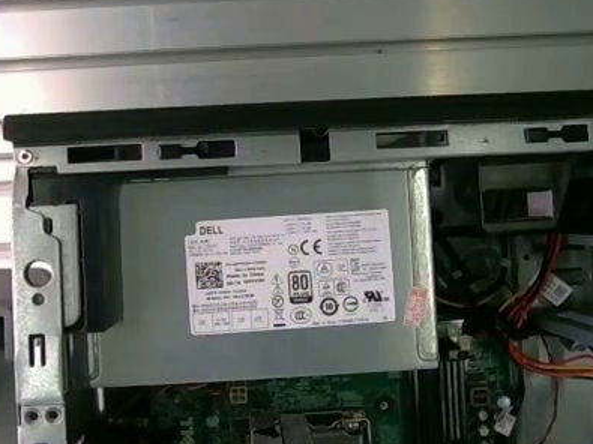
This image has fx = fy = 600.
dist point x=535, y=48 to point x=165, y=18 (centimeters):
24.4
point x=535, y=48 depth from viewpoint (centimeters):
40.2
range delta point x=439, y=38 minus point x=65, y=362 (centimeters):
19.2
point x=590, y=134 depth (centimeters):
22.7
